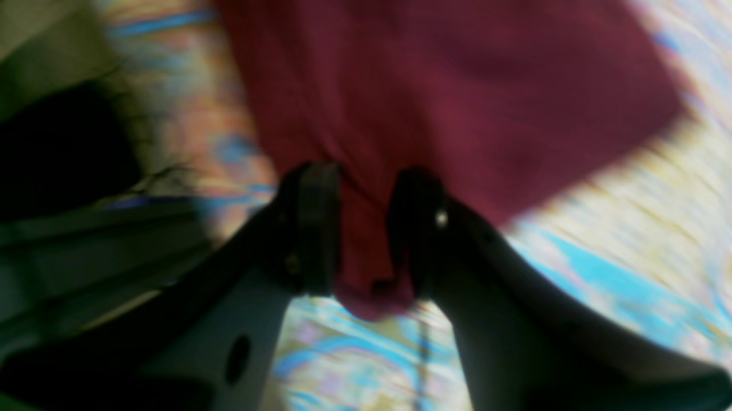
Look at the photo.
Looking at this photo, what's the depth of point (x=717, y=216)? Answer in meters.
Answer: 0.153 m.
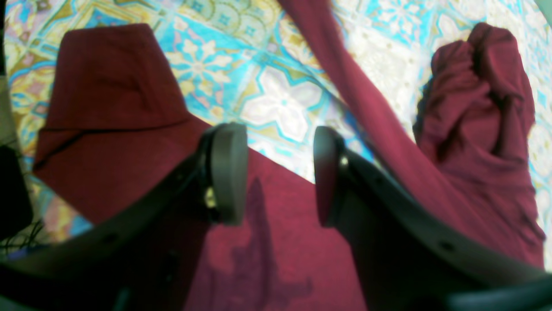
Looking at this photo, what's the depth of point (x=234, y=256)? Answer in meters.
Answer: 0.209 m.
